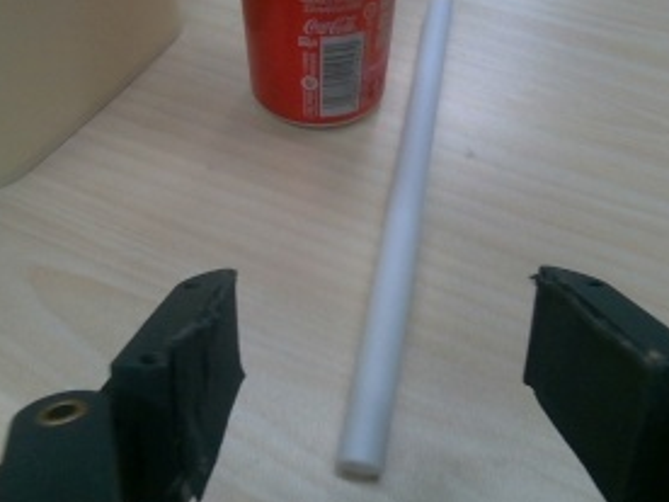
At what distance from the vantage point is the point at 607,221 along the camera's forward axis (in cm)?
19.7

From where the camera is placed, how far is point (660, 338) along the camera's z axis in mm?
71

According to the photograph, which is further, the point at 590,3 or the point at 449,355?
the point at 590,3

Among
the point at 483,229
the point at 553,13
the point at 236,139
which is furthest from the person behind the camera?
the point at 553,13

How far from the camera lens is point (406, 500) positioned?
0.458ft

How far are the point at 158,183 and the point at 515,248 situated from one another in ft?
0.438

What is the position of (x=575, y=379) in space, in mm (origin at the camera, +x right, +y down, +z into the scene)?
(39, 21, 83)

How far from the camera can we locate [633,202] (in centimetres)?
20.3

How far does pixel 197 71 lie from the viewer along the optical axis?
23.6 centimetres

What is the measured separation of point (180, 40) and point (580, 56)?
191 millimetres

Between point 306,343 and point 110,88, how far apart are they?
0.458 feet

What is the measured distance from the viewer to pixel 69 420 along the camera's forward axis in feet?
0.203

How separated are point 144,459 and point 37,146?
168mm

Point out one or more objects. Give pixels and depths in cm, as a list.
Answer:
- can [318, 42]: 18.2 cm
- stick [398, 231]: 18.6 cm

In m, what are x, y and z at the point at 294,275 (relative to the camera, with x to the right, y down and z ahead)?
(-0.013, 0.008, 0.178)

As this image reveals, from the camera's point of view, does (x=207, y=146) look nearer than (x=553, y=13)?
Yes

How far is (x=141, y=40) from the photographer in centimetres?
22.7

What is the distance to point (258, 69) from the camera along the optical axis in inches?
8.00
